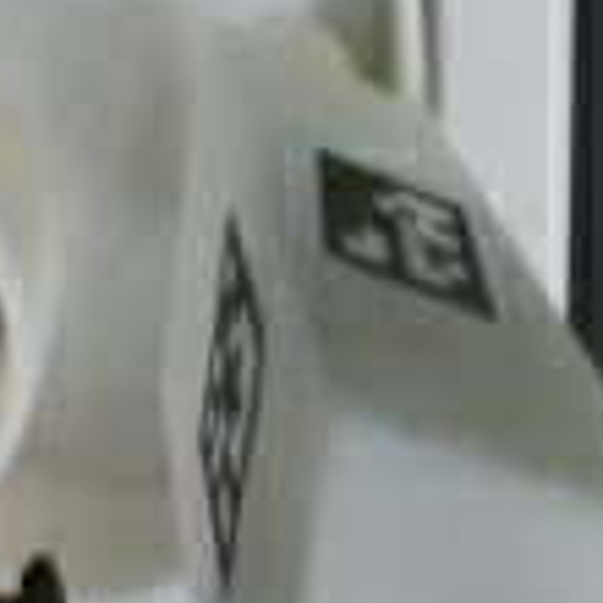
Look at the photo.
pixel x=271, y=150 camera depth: 4.3 inches.
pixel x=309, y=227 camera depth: 3.8 inches.
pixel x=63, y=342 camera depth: 6.5 inches.
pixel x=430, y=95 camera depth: 5.3 inches.
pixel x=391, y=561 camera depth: 3.1 inches.
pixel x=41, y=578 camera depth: 3.3 inches.
